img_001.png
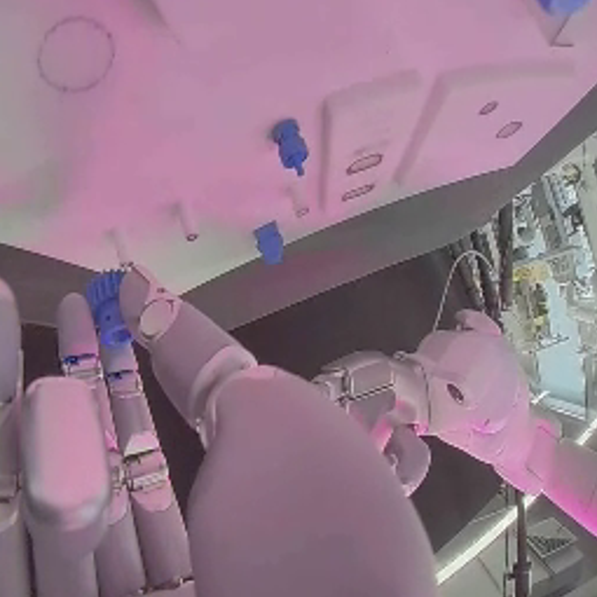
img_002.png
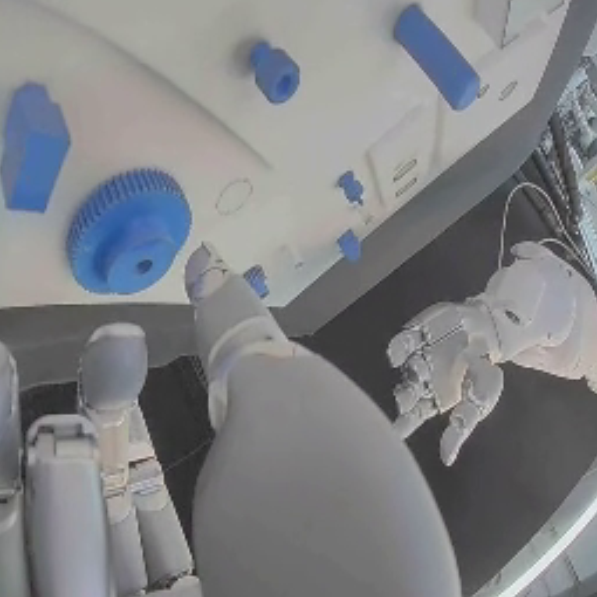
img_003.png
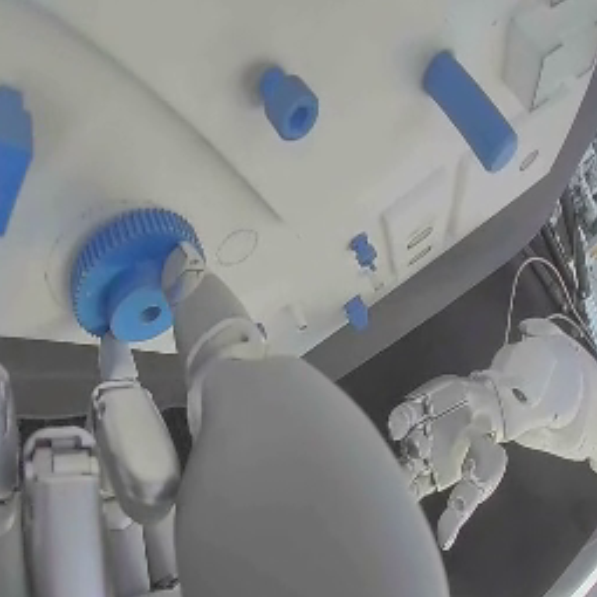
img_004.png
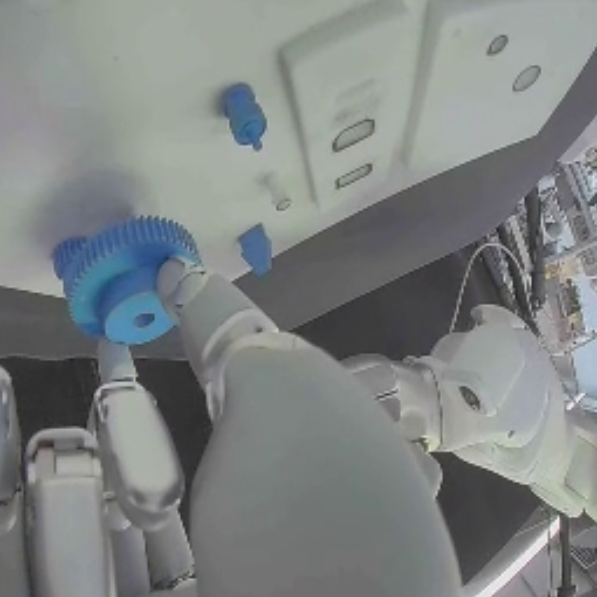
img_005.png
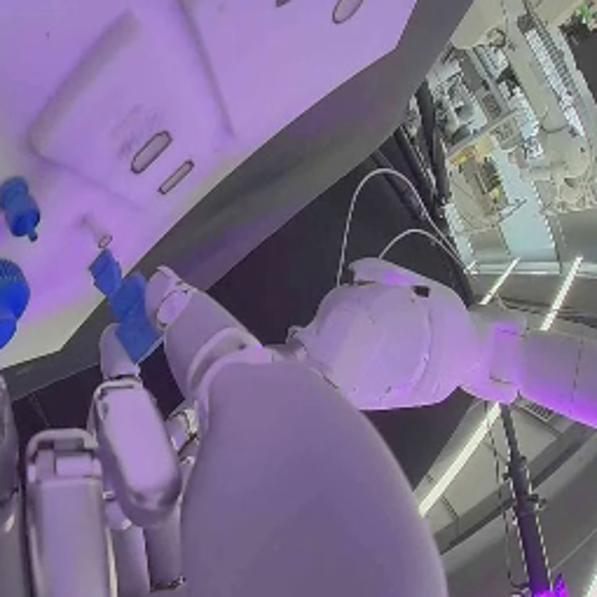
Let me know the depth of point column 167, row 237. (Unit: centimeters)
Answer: Approximately 27.0 cm.
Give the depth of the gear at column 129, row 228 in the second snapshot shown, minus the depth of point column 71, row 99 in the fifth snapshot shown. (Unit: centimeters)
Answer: 3.2 cm.
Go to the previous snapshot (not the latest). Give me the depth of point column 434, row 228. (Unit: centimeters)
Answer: Approximately 41.7 cm.
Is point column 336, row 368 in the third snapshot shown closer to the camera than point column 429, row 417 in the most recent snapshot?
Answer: Yes.
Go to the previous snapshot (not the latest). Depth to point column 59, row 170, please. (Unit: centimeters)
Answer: Approximately 9.7 cm.
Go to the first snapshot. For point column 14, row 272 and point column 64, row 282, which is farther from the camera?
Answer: Point column 64, row 282.
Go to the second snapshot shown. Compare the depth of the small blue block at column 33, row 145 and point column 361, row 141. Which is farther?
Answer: Point column 361, row 141.
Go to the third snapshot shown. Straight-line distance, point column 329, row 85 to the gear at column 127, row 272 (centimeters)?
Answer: Approximately 8.8 cm.
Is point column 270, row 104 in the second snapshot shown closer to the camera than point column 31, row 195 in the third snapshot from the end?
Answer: No.
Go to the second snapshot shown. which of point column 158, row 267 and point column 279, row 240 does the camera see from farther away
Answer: Point column 279, row 240.
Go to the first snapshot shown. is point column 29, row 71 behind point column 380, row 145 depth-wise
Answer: No.
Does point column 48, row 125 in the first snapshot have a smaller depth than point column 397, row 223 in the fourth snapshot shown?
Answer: Yes.
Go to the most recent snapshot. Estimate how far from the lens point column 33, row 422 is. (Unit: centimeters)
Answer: Approximately 51.0 cm.
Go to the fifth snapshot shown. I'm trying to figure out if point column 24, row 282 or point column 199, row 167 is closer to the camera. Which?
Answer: Point column 24, row 282.
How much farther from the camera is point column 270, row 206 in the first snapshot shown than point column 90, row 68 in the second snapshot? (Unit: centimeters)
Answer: 16.1 cm.
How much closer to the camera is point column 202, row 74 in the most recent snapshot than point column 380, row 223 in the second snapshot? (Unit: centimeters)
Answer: 26.0 cm.
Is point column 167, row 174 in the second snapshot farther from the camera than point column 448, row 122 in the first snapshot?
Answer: No.
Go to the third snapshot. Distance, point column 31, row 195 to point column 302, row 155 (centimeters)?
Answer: Approximately 9.6 cm.
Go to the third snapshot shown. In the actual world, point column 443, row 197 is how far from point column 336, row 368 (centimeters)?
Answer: Approximately 40.1 cm.
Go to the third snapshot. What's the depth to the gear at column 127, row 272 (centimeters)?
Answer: Approximately 10.6 cm.
